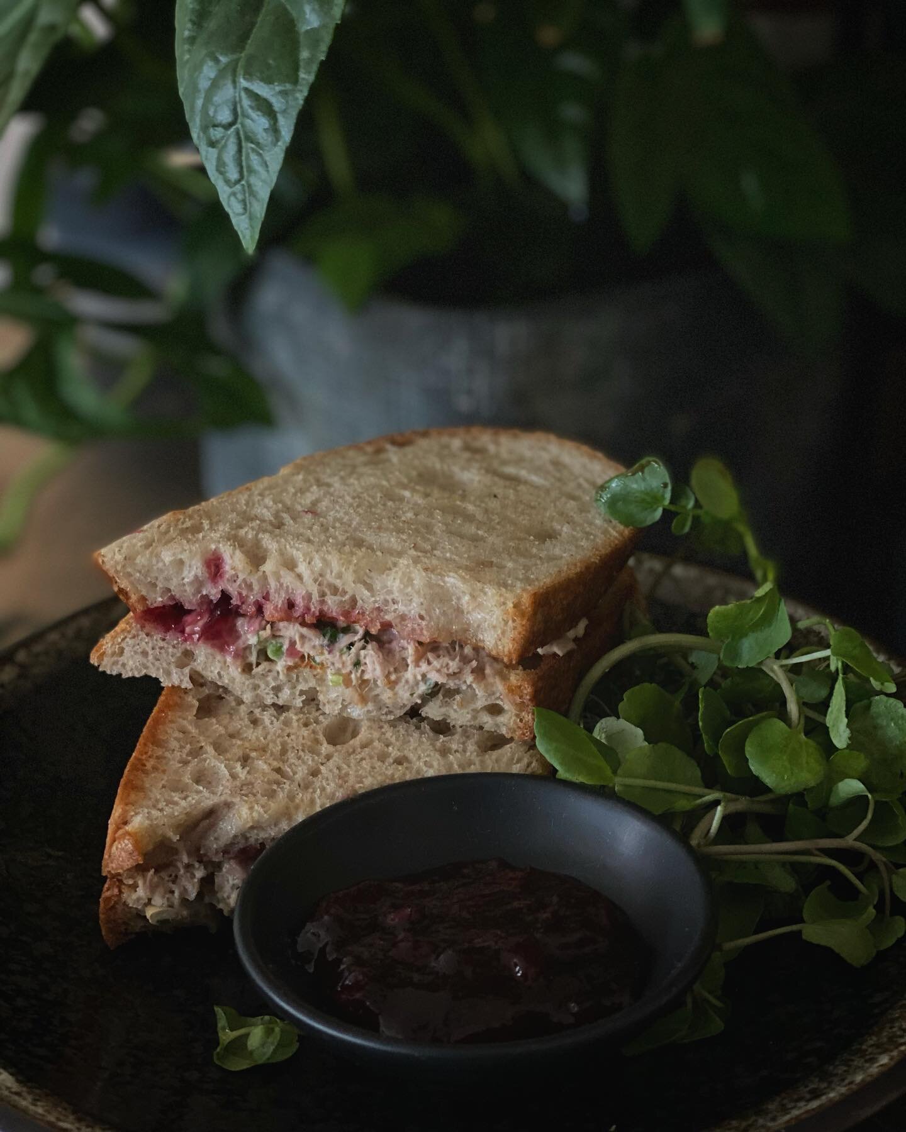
between the small black dish at pixel x=478, y=834 and the blurred plant pot at pixel x=542, y=378 which is further from camera
Answer: The blurred plant pot.
Does the cranberry sauce in dish at pixel x=472, y=954 or the sandwich at pixel x=383, y=582 sit farther from the camera?
Answer: The sandwich.
Longest side of the small black dish at pixel x=478, y=834 — how long?
Answer: 8.4 cm.
Guess the length of the cranberry sauce in dish at pixel x=472, y=954.
Answer: 5.8 cm.
